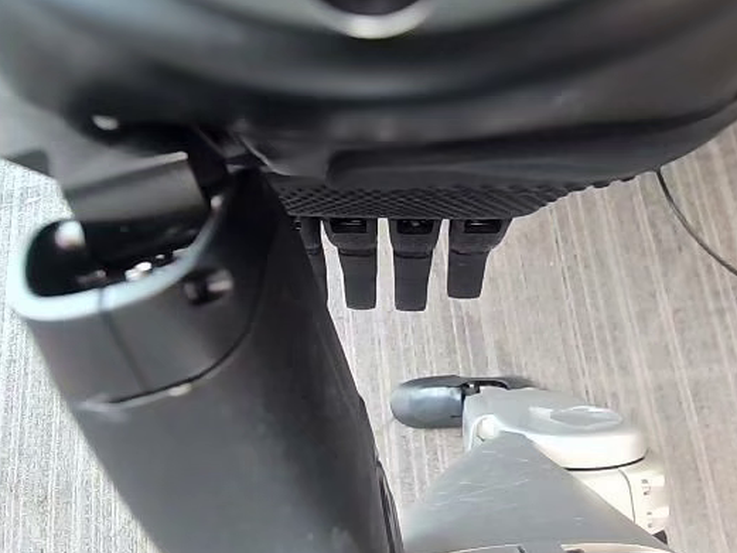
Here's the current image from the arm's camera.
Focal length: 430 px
Input: Compute the norm of the vector from the surface at x=583, y=296 to the surface at x=703, y=524. Use cm.
Output: 30.3
Input: What's the spatial distance between the surface at x=167, y=516 and the surface at x=434, y=357, in cm?
Output: 56.3
Input: nearer the camera? the surface at x=434, y=357 or the surface at x=343, y=4
Output: surface at x=343, y=4
Input: Find the real distance, not the image one, between the surface at x=20, y=470 and the surface at x=294, y=498. Use cm.
Output: 82.7
Input: Camera distance of the surface at x=167, y=516, in cm?
Output: 5.3
